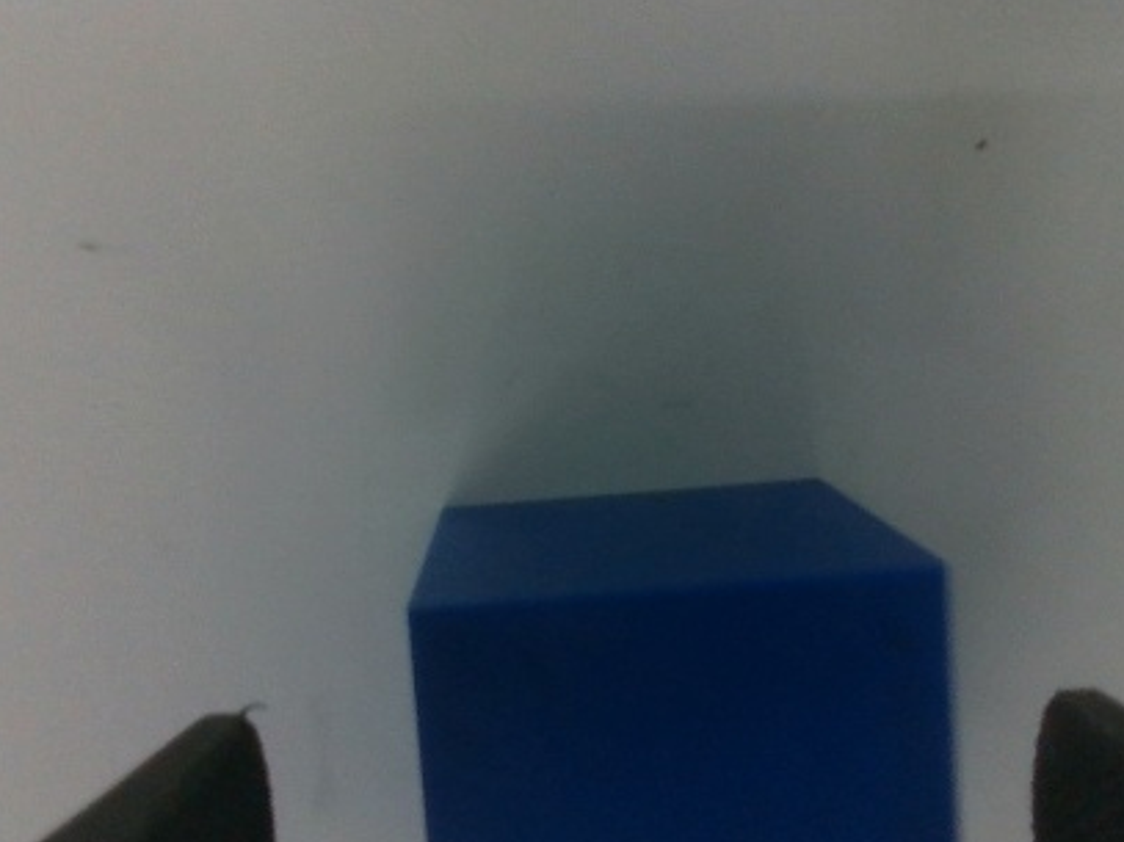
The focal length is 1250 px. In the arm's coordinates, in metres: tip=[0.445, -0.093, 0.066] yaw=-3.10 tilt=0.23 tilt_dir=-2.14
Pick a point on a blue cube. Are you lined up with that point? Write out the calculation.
Blue cube: pixel (680, 724)
Going straight down, the gripper lands at: (643, 779)
Gap right in the picture ≈ 0.004 m
Gap up in the picture ≈ 0.006 m
Picture right, in the arm's axes = (cos(yaw), sin(yaw)) = (cos(-3.10), sin(-3.10)) = (-0.999, -0.042)
Picture up, in the arm's axes = (-sin(yaw), cos(yaw)) = (0.042, -0.999)
Move = gap right * picture right + gap up * picture up = 0.004 * (-0.999, -0.042) + 0.006 * (0.042, -0.999) = (-0.004, -0.006) m
New position = tip + move = (0.445, -0.093) + (-0.004, -0.006) = (0.441, -0.099) m
Distance to move = sqrt((-0.004)^2 + (-0.006)^2) = 0.007 m
Lined up (within 0.02 m)? 0.007 < 0.02, so yes
